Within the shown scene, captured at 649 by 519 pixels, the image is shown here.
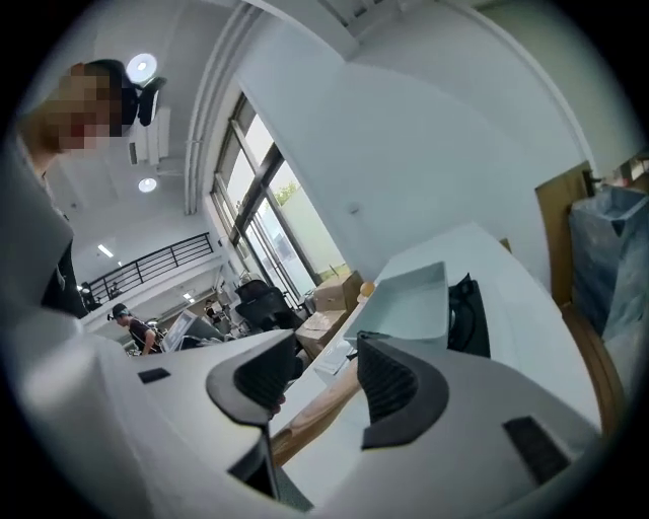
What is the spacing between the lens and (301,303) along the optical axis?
5.721 ft

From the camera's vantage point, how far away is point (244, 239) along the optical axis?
351.4 cm

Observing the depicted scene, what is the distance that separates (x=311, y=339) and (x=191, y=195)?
19.212ft

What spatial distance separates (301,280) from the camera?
2800 millimetres

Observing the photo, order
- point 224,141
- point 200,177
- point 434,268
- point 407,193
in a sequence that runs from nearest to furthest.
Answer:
point 434,268, point 407,193, point 224,141, point 200,177

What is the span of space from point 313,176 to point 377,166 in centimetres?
65.4

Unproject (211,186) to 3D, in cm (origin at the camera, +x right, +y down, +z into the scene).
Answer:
(-360.1, -224.2, 395.3)

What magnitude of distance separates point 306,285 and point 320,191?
1.795 m

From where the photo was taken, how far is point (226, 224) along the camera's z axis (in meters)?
4.231

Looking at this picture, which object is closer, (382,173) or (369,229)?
(382,173)

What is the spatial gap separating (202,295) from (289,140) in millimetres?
6846

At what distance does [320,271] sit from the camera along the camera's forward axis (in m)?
2.360

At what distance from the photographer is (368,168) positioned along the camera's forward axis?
1.098 meters

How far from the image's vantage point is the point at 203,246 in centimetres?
471.6

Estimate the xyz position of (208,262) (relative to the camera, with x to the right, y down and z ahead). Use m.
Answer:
(-4.129, 0.199, 4.663)

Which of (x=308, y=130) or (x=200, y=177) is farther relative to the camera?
(x=200, y=177)

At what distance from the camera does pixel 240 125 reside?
7.733 feet

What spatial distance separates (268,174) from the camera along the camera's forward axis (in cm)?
223.1

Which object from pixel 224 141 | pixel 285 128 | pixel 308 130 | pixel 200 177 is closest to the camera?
pixel 308 130

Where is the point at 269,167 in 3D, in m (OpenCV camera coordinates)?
(-0.861, -1.377, 2.103)

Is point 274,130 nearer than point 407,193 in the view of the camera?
No

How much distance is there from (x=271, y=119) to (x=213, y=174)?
3503mm

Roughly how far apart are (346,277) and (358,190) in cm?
79.9
